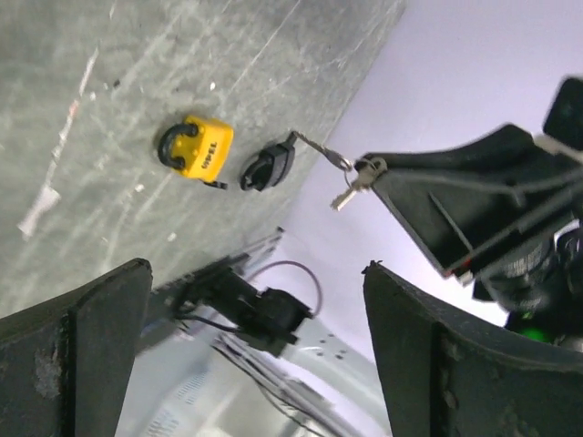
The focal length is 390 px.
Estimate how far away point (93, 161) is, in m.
0.24
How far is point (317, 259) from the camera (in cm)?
85.6
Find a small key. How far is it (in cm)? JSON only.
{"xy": [371, 170], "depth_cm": 22.7}
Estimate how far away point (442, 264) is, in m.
0.25
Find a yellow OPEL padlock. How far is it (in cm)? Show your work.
Pixel: (194, 146)
Edge pixels: (189, 177), (199, 118)
Size in the image = √((199 − 189)² + (177 − 118)²) = 60 px
Real size ≈ 4.4 cm
Distance = focal length × real size ÷ size in the image = 390 × 4.4 ÷ 60 = 28.6 cm
